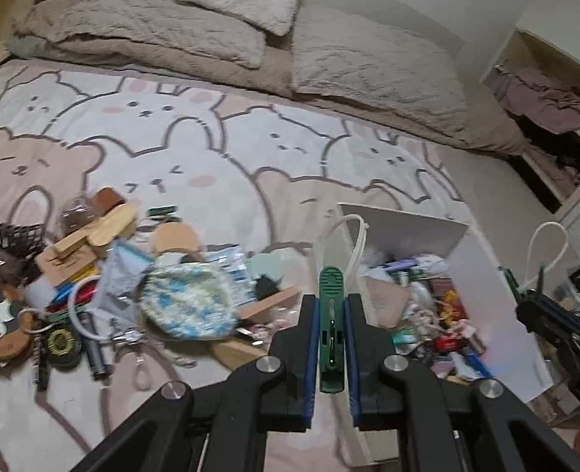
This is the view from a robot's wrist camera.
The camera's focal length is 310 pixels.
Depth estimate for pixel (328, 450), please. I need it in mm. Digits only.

278

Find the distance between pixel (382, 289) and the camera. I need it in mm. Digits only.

389

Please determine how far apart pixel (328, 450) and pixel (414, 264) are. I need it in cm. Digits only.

30.8

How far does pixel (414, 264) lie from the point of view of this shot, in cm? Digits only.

45.7

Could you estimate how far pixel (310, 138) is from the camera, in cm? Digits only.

71.1

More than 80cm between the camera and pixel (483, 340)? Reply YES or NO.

NO

